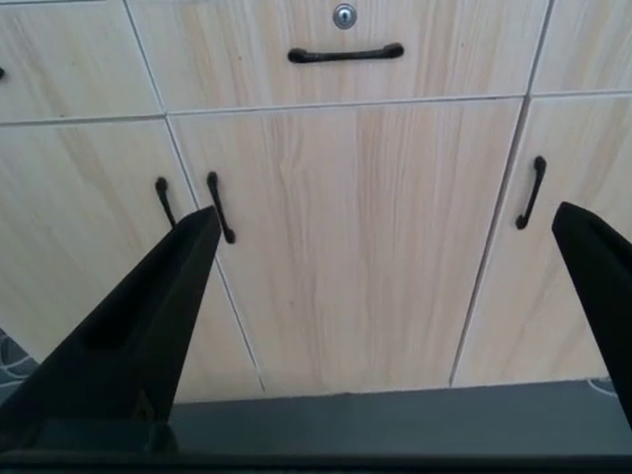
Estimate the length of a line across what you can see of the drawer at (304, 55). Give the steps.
True span: about 44.1 cm
Edges: (148, 55), (532, 55)
Apparent span = 532 - 148 = 384 px
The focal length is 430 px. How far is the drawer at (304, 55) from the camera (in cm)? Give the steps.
Depth = focal length * true span / apparent span = 430 * 44.1 / 384 = 49.4 cm
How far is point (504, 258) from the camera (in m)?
0.80
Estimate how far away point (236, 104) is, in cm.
52.0
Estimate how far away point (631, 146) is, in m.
0.63
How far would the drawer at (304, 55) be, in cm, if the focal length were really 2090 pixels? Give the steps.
Depth = focal length * true span / apparent span = 2090 * 44.1 / 384 = 240.0 cm
